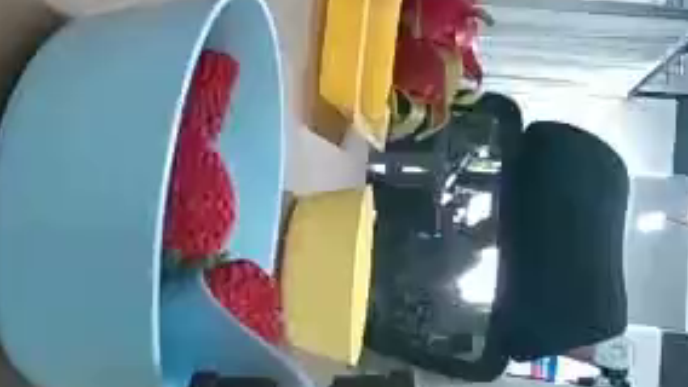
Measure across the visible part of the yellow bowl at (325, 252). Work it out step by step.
True span ≈ 10.1 cm
Edges: (318, 354), (332, 192)
Span in the image = √((332 - 318)² + (354 - 192)²) = 163 px
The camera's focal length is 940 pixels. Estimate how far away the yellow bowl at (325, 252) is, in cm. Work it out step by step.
Distance = focal length · true span / span in the image = 940 · 10.1 / 163 = 58.2 cm
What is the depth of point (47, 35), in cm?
23.8
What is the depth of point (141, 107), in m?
0.195
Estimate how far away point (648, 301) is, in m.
6.840
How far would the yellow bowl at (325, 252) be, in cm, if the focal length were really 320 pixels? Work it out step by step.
Distance = focal length · true span / span in the image = 320 · 10.1 / 163 = 19.8 cm
